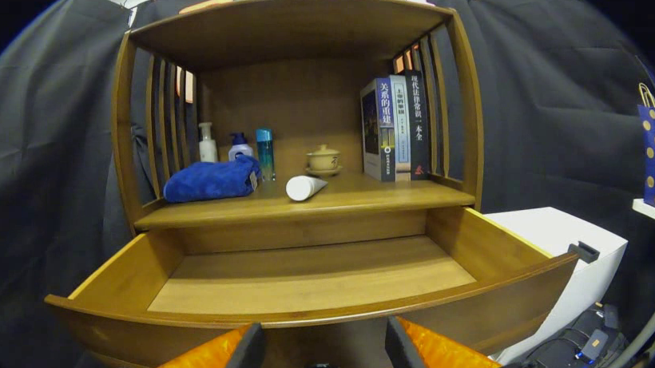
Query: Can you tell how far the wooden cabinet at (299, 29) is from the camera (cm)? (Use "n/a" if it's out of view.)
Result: 45.3 cm
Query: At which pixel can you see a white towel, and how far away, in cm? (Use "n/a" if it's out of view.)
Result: n/a
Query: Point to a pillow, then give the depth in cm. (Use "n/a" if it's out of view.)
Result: n/a
